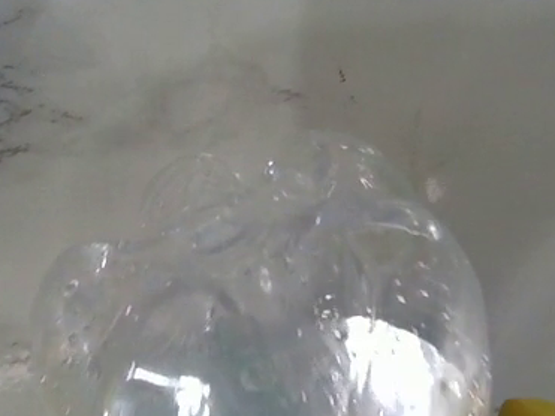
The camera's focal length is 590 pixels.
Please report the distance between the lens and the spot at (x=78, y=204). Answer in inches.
4.5 inches.
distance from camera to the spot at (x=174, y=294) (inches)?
4.3 inches.
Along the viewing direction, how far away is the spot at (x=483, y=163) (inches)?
4.8 inches.
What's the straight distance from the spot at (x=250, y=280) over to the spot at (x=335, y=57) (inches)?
1.8 inches.
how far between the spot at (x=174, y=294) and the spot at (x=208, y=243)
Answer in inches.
0.5 inches.
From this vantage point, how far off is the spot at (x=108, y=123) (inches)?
4.4 inches.
